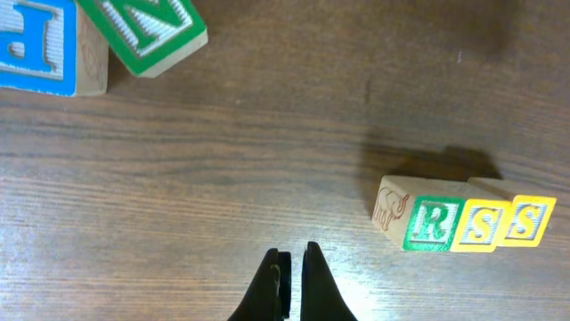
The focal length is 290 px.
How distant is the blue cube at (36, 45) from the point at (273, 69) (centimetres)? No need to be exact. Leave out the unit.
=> 9
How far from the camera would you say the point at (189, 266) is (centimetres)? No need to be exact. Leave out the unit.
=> 15
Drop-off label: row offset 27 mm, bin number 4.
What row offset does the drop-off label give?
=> The label gives a row offset of 27 mm.
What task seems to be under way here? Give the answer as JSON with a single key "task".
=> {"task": "arranging letter blocks on a wooden surface, possibly to spell something"}
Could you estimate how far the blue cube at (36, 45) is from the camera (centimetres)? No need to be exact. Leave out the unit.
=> 9
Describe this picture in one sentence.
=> Colourful letter blocks sit on a dark wooden surface, some at the top left and a row of three at the right, with the dark tips of a gripper at the bottom edge.
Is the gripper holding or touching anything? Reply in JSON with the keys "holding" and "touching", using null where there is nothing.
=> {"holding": null, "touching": null}
